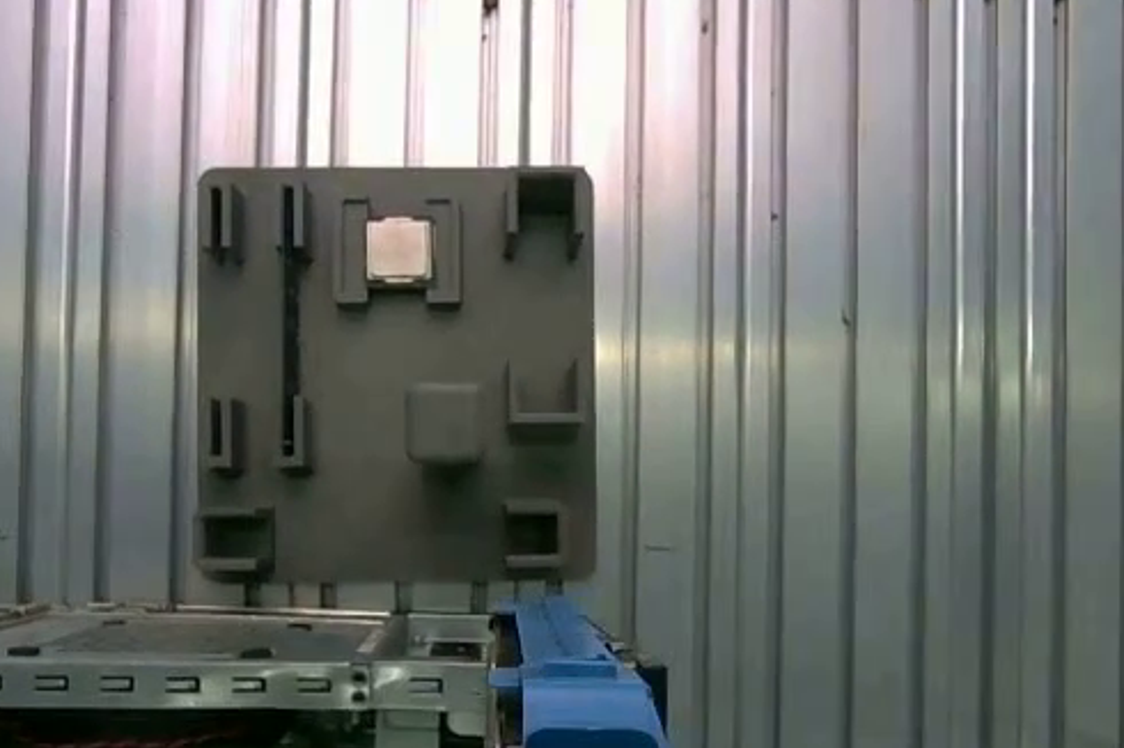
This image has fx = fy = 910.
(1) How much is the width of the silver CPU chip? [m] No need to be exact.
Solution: About 0.03 metres, judging by the image.
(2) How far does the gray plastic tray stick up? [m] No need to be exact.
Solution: Its top is 0.15 metres up.
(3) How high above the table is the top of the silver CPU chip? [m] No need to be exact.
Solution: It reaches 0.02 metres.
